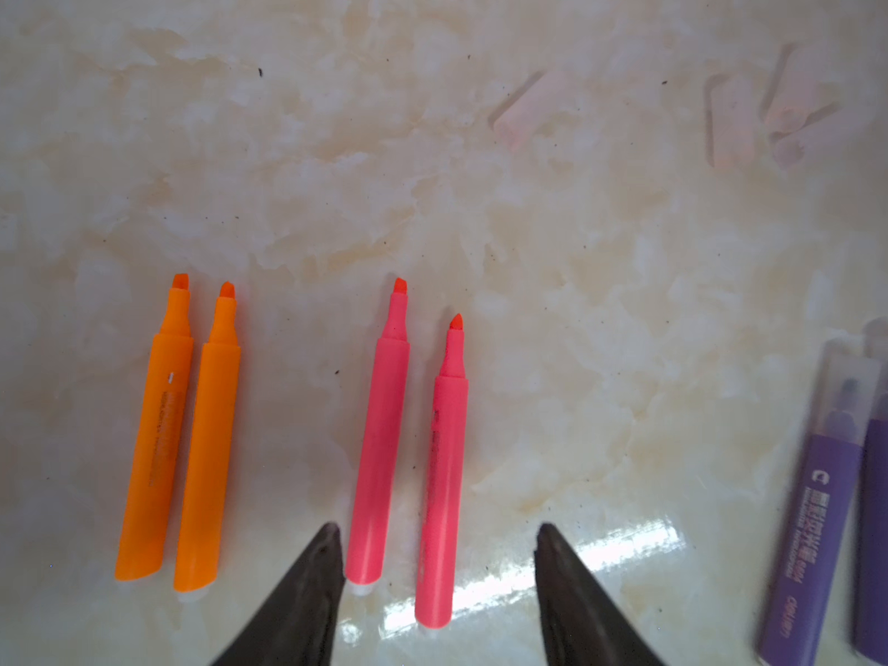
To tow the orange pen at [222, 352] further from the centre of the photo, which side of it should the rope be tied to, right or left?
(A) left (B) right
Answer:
(A) left
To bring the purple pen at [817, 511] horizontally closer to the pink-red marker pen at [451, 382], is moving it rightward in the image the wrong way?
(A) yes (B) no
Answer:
(A) yes
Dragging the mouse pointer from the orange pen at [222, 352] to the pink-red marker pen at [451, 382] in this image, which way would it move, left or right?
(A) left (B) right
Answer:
(B) right
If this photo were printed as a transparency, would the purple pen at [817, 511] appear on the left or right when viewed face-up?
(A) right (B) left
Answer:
(A) right
